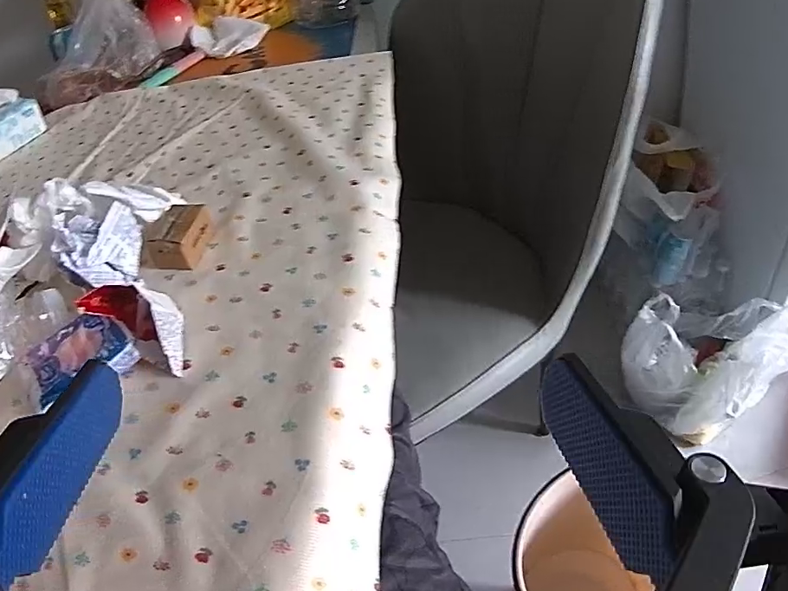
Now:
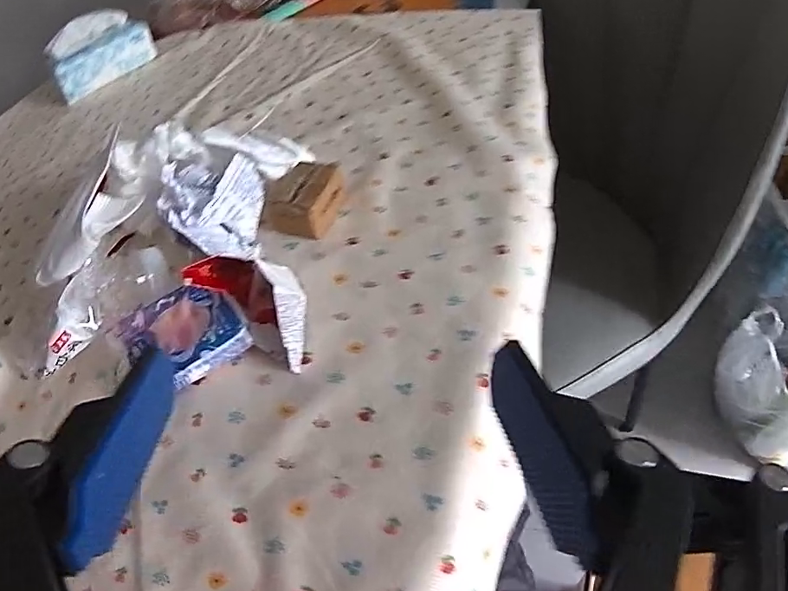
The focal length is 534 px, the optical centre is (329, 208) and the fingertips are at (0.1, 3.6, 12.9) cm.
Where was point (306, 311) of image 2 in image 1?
[184, 327]
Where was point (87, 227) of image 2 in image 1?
out of view
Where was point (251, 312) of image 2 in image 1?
[137, 333]
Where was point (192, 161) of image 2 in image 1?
[78, 211]
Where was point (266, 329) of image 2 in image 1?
[150, 344]
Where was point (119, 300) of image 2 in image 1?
[26, 335]
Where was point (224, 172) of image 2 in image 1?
[105, 217]
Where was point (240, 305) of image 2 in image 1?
[127, 327]
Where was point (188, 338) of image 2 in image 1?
[85, 357]
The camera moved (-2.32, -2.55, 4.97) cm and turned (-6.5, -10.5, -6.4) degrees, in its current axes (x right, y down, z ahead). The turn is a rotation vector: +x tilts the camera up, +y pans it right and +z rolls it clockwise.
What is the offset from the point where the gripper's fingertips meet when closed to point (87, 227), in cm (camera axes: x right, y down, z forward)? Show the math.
Match in image 1: out of view, so can't triangulate
Depth ≈ 27.0 cm
Right of the camera ≈ -13.2 cm
Down from the camera ≈ 1.1 cm
Offset = (right, down, depth) - fingertips = (-13.2, 1.1, 27.0) - (0.1, 3.6, 12.9) = (-13.3, -2.5, 14.1) cm
Would the fingertips close on that exact spot? no
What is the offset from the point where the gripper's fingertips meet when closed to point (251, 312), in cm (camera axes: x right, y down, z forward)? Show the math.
Match in image 1: (137, 333)
Lens distortion: small
With the camera's turn undone = (137, 333) rotated by (6.5, 10.5, 6.4) degrees = (236, 251)
Disparity in y = 251 - 312 = -61 px
Pixels from centre = 251 - 208 = 43 px
Depth = (focal length * move down - pixels from centre * move ahead) / disparity = (534 * (-2.55) - 43 * 4.97) / (-61) = (-1361.7 - 213.71) / (-61) = -1575.41 / (-61) = 25.8 cm
Right of the camera ≈ -3.8 cm
Down from the camera ≈ 5.2 cm
Offset = (right, down, depth) - fingertips = (-3.8, 5.2, 25.8) - (0.1, 3.6, 12.9) = (-3.9, 1.6, 12.9) cm
Would the fingertips close on that exact spot? no
